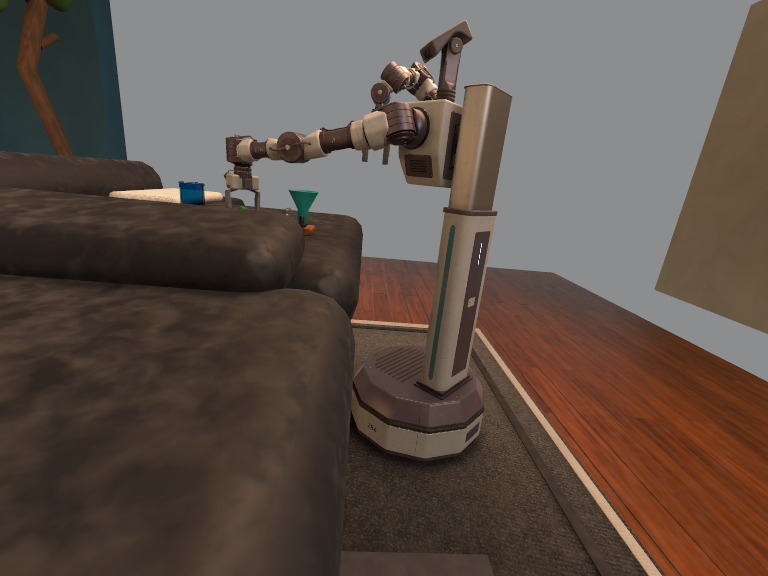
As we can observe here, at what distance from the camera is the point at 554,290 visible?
3894 millimetres

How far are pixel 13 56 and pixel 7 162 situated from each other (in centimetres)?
333.0

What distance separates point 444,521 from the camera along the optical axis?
106.8cm

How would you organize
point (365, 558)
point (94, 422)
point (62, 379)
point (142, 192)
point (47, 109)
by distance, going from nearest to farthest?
point (94, 422) < point (62, 379) < point (365, 558) < point (142, 192) < point (47, 109)

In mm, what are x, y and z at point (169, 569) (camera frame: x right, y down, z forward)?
(-104, 136, 170)

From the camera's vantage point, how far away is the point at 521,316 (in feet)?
9.734

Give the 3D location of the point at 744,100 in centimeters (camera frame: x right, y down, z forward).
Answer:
(359.4, -186.9, 351.0)

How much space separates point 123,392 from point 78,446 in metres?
0.061

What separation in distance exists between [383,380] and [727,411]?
1.900m

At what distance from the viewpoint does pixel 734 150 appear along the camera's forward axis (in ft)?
11.706

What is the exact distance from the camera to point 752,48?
347.4cm

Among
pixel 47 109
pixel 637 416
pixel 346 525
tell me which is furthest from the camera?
pixel 47 109

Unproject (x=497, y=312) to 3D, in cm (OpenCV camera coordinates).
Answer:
(96.9, 20.9, 300.5)

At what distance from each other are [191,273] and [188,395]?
11.48 inches

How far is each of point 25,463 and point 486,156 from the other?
1.150m

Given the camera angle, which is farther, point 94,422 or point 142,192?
point 142,192

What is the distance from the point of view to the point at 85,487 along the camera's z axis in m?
0.205

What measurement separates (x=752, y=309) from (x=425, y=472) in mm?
3912

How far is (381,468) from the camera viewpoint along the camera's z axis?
1.240 m

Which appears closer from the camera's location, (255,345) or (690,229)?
(255,345)

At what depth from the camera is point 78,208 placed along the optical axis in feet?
2.027

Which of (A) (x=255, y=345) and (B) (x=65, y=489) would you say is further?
(A) (x=255, y=345)

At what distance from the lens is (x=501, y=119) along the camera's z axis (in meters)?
1.100
